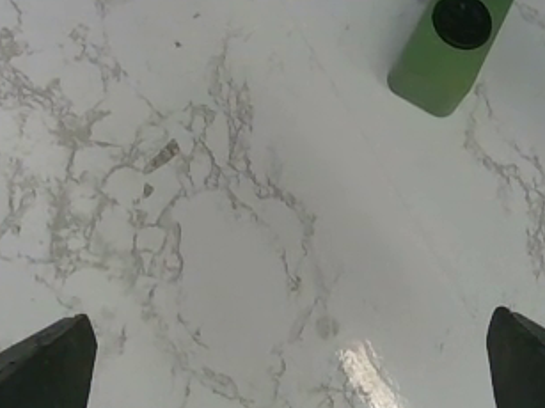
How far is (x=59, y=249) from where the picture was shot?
1.251ft

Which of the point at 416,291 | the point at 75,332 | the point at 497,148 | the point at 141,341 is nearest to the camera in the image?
the point at 75,332

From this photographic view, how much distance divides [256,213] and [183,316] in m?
0.072

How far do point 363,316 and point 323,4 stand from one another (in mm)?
197

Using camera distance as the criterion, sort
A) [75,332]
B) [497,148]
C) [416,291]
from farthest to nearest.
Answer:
[497,148], [416,291], [75,332]

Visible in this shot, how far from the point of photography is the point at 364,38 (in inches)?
17.34

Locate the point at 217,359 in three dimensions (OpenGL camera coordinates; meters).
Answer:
(-0.030, -0.085, -0.375)

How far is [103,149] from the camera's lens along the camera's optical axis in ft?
1.311

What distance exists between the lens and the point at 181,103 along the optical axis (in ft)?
1.356

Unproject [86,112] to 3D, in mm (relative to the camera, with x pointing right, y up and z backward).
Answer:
(-106, 52, -405)

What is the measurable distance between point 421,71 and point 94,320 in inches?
9.10

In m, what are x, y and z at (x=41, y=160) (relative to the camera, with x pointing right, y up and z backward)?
(-0.128, 0.024, -0.394)

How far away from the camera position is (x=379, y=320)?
1.287ft

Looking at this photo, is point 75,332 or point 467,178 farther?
point 467,178

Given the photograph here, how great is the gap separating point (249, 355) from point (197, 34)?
194 millimetres

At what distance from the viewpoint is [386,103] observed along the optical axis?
43.0 centimetres

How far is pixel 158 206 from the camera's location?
395 mm

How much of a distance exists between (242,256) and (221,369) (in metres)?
0.064

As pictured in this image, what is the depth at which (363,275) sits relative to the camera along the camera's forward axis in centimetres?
39.8

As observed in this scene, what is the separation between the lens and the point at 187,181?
401 mm

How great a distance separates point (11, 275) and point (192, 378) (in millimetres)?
111

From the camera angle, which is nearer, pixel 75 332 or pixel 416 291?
pixel 75 332

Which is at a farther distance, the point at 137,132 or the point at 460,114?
the point at 460,114
